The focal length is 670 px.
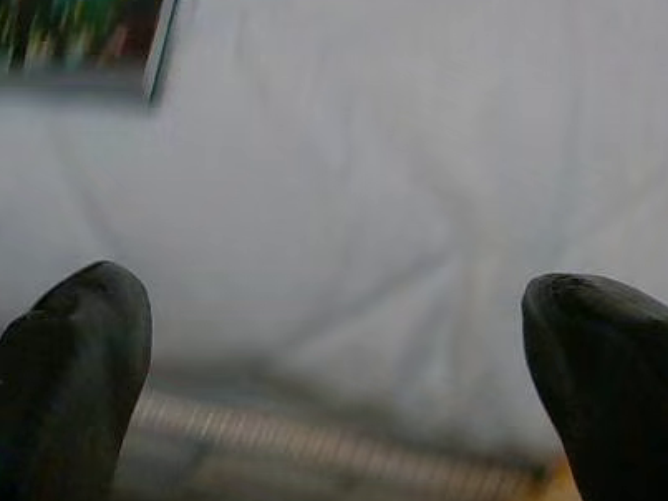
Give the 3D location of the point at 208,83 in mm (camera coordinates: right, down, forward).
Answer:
(-46, -61, 241)

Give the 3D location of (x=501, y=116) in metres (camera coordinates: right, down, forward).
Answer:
(0.061, -0.049, 0.250)

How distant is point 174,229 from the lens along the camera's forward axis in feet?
0.755

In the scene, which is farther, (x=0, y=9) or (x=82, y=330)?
(x=0, y=9)

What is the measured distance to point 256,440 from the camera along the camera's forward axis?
0.900ft

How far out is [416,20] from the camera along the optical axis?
10.38 inches

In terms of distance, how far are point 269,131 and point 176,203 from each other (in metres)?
0.042

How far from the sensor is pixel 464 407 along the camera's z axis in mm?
240

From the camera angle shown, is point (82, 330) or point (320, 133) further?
point (320, 133)

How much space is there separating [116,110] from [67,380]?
0.607 ft

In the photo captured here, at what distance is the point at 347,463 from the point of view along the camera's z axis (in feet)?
0.910

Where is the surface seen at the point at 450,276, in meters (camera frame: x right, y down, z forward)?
(0.040, 0.009, 0.235)

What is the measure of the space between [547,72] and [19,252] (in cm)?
20.5

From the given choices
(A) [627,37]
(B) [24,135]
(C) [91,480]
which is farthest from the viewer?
(A) [627,37]

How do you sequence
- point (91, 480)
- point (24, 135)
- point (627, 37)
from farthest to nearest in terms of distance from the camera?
point (627, 37), point (24, 135), point (91, 480)

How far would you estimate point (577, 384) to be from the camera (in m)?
0.089

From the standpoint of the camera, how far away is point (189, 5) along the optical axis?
9.84 inches

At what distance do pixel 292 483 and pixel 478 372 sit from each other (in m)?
0.119

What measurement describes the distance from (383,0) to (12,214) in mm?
163

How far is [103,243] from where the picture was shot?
229mm

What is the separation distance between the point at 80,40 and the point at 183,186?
0.210 ft

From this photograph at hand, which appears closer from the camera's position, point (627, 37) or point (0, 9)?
point (0, 9)

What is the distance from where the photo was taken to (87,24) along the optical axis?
0.764 ft
